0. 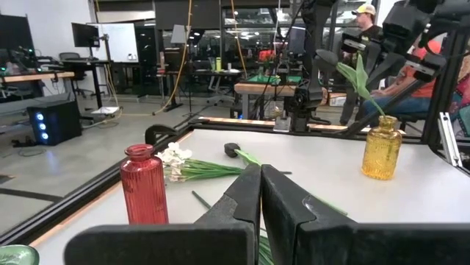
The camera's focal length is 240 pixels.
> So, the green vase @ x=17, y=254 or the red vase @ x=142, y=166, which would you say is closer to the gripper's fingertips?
green vase
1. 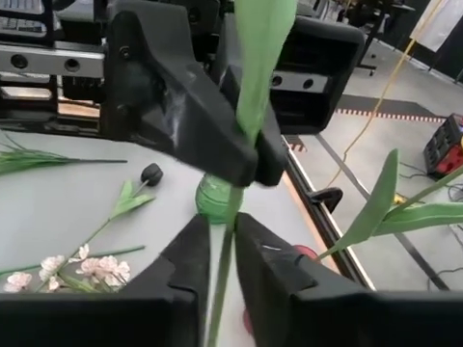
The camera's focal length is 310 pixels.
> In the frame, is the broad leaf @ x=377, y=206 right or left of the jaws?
right
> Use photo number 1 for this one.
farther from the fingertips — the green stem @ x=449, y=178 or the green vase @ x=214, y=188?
green vase
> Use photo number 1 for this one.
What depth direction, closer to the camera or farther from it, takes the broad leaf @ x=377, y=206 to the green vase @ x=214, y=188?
farther
